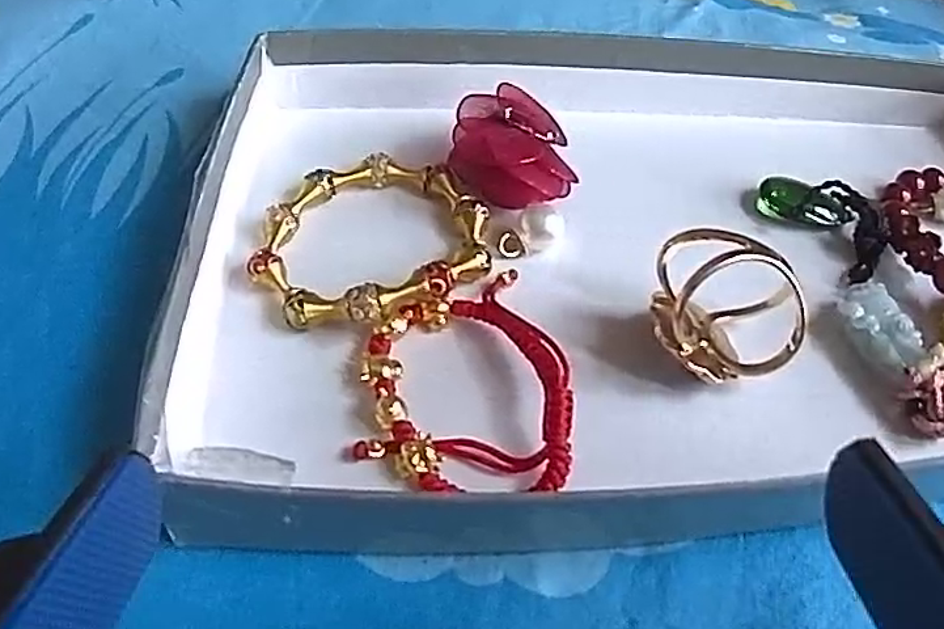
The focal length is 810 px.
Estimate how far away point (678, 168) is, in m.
0.268
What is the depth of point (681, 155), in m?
0.273
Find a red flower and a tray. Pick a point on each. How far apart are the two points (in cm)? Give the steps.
Red flower: at (507, 160), depth ~ 22.9 cm
Tray: at (252, 414), depth ~ 18.7 cm
Offset in the image plane ~ 9.0 cm
Depth offset = 22.9 - 18.7 = 4.2 cm
Straight-line distance = sqrt(offset in the image plane**2 + depth offset**2) = sqrt(9.0**2 + 4.2**2) = 9.9 cm
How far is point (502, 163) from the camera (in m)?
0.228
